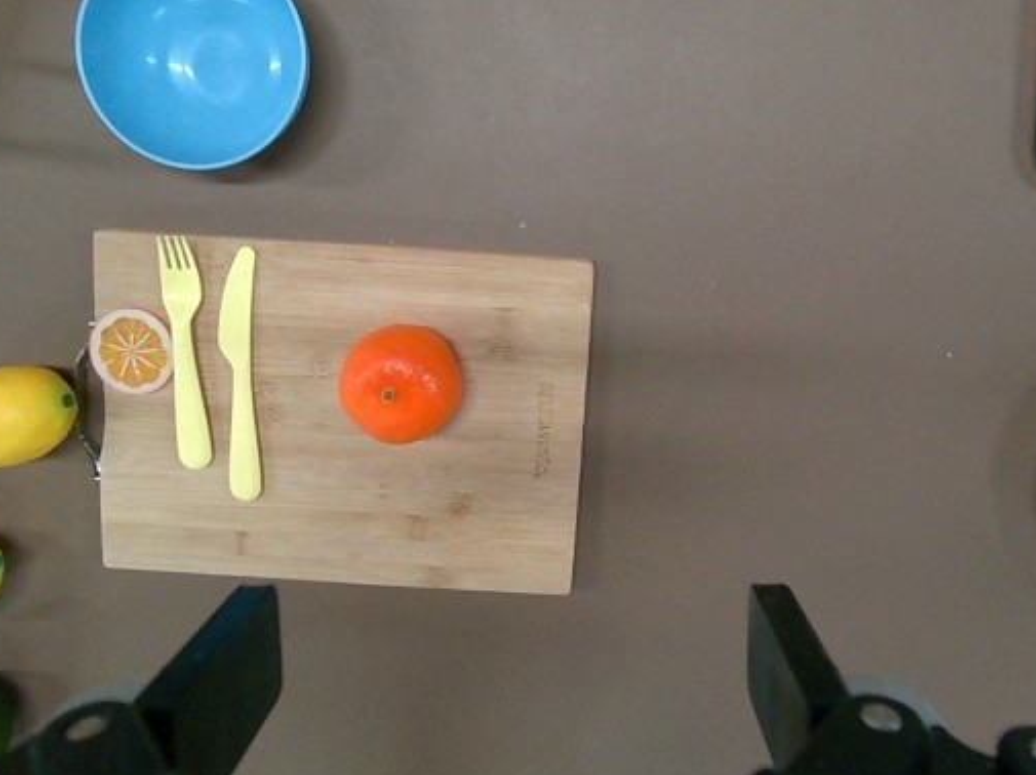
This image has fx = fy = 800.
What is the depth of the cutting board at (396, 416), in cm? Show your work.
Actual size ≈ 32.5 cm
Edges: (105, 398), (580, 428)
Size in the image = √((580 - 105)² + (428 - 398)²) = 476 px
Distance = focal length × actual size / size in the image = 800 × 32.5 / 476 = 54.6 cm
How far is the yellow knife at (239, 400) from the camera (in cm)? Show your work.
Actual size ≈ 16.7 cm
Edges: (235, 257), (242, 499)
Size in the image = √((242 - 235)² + (499 - 257)²) = 242 px
Distance = focal length × actual size / size in the image = 800 × 16.7 / 242 = 55.2 cm
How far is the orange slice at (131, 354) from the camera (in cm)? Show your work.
Actual size ≈ 5.7 cm
Edges: (131, 308), (131, 392)
Size in the image = 392 - 308 = 84 px
Distance = focal length × actual size / size in the image = 800 × 5.7 / 84 = 54.3 cm
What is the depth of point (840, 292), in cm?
54.6
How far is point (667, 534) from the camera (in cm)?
57.1
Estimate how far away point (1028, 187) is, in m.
0.537
